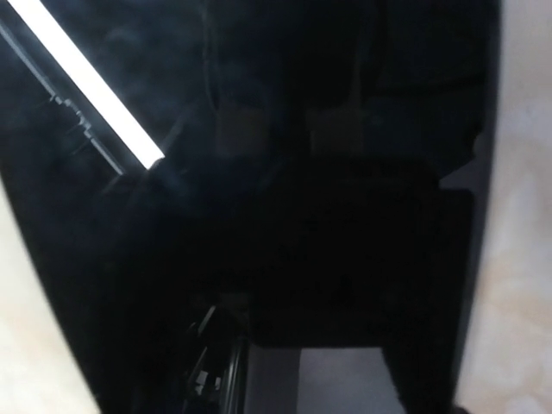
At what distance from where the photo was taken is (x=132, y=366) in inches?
3.32

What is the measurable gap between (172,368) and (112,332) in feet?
0.05

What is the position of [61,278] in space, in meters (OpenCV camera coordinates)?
(-0.039, 0.013, 0.076)

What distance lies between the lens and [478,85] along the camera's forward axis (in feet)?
0.20

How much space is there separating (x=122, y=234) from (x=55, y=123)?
0.02 m

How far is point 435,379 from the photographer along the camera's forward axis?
8.5 centimetres

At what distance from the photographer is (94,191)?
6.9cm

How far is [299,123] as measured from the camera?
0.210ft

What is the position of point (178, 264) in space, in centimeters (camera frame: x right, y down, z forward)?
(-1.6, 1.0, 7.4)

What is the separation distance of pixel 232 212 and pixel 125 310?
2.9cm

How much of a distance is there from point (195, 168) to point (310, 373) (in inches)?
1.81

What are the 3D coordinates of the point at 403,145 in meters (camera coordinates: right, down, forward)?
(0.020, -0.009, 0.064)

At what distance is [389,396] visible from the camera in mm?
86

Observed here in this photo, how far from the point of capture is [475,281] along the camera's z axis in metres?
0.07

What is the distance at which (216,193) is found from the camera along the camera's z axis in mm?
69

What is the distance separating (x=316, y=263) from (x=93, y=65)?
1.86 inches

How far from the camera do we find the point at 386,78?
0.06m
